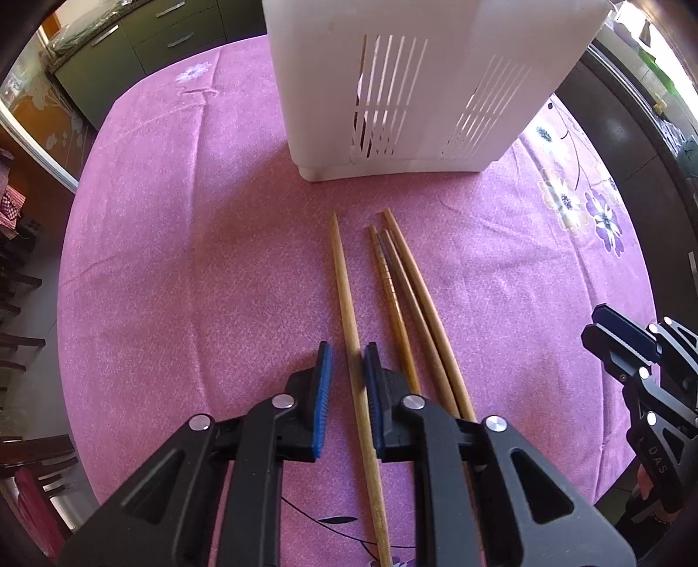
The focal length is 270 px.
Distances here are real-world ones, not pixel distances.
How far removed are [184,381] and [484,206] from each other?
0.211m

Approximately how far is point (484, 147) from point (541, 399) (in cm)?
16.2

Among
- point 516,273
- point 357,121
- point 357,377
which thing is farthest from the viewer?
point 516,273

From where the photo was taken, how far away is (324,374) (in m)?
0.094

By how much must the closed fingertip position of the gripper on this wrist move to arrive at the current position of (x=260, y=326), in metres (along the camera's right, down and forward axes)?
(-0.044, -0.014, 0.001)

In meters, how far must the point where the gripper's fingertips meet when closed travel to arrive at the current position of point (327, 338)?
0.013

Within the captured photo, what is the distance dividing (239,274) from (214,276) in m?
0.015

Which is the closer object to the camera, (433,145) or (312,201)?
(433,145)

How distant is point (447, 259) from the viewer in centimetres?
14.4

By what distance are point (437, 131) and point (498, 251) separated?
8.1cm

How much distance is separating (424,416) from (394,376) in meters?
0.024

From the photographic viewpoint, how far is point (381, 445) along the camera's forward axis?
66 mm

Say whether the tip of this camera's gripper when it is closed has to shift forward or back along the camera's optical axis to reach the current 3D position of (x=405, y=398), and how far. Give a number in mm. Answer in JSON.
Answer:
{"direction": "back", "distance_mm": 53}

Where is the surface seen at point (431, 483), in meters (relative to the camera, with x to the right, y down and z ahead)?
(0.019, 0.045, 0.047)

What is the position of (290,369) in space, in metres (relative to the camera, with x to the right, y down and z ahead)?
(-0.028, 0.041, 0.127)

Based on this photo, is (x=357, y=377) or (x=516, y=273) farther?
(x=516, y=273)

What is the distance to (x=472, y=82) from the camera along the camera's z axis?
3.18 inches

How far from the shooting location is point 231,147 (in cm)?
15.7

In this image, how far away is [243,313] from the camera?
0.432 feet

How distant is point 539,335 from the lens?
0.448 feet

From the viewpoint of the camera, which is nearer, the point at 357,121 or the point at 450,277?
the point at 357,121

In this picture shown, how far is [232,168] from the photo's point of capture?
0.501 ft

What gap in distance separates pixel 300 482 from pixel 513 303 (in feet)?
0.521

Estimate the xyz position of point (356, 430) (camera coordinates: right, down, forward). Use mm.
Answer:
(5, 73, 121)

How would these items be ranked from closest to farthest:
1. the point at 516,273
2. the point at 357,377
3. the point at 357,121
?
the point at 357,121 → the point at 357,377 → the point at 516,273

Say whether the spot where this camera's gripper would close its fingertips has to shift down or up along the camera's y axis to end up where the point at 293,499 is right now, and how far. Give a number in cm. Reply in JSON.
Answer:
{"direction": "down", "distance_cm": 8.1}

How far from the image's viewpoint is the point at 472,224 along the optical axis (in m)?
0.151
